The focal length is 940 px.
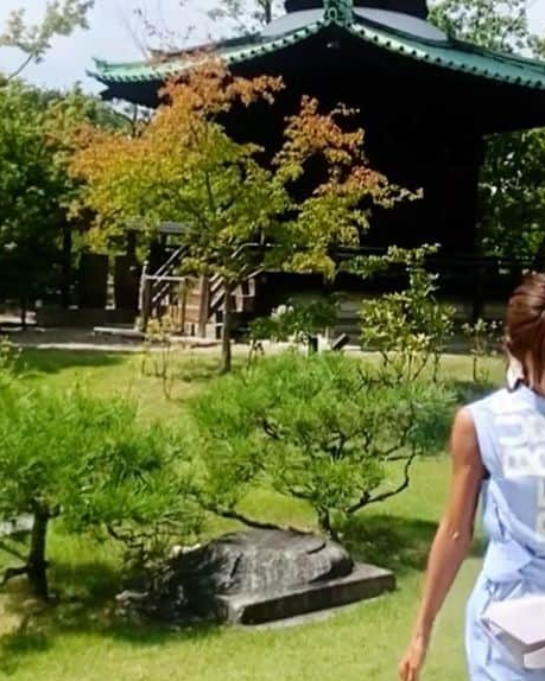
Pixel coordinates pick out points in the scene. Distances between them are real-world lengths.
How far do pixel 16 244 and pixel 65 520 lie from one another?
1442 centimetres

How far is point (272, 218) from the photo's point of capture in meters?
11.0

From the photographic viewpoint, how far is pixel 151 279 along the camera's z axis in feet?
48.9

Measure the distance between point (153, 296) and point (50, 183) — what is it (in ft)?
15.7

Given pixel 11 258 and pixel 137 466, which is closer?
pixel 137 466

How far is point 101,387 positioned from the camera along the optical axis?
10.7m

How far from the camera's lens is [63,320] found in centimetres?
1844

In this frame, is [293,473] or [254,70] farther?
[254,70]

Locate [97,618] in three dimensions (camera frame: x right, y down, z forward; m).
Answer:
(-0.84, 1.36, 4.69)

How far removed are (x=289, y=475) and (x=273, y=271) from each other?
8.08 meters

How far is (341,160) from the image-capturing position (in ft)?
42.0

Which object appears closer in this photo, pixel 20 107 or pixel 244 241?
pixel 244 241

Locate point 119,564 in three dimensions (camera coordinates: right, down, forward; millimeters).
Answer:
(-839, 1247, 5347)

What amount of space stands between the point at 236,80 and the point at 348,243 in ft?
7.92

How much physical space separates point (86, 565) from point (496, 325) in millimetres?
9074

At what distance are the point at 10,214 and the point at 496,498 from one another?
17821mm

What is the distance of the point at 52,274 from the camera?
1858 centimetres

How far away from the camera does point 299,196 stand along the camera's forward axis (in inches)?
554

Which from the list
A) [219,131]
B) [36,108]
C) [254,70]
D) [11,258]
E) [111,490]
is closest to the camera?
[111,490]

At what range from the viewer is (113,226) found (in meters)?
11.7

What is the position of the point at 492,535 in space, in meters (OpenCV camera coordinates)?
(0.45, 0.40, 1.87)

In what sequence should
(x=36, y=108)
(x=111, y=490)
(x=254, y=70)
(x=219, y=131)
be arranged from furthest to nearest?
(x=36, y=108)
(x=254, y=70)
(x=219, y=131)
(x=111, y=490)

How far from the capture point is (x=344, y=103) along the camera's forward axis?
1432cm
